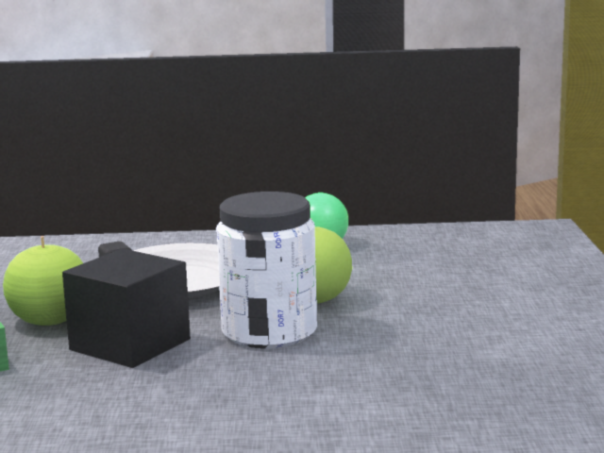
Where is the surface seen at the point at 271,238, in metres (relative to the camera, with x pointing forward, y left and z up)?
(0.905, 0.025, -0.009)

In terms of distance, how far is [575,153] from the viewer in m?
3.08

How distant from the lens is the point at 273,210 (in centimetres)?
91.2

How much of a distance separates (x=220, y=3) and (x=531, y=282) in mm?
2782

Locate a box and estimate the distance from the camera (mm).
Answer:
(126, 307), 890 mm

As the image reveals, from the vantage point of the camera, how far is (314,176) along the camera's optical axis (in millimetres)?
1604

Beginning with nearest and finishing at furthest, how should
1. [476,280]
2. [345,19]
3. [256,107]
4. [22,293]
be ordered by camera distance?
1. [22,293]
2. [476,280]
3. [256,107]
4. [345,19]

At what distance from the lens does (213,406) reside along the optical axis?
0.83m

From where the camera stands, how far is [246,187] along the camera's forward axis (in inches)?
63.22

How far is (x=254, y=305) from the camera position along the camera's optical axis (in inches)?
36.25

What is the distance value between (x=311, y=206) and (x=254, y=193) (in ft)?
0.67

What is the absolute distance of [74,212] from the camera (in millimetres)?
1609

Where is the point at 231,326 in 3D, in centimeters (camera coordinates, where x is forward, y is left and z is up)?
(93.9, 5.8, -8.3)

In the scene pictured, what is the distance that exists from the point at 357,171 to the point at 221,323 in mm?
677

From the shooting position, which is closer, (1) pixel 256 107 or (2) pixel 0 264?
(2) pixel 0 264

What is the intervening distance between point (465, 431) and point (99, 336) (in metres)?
0.31

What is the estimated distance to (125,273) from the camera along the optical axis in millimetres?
914

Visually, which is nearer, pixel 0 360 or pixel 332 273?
pixel 0 360
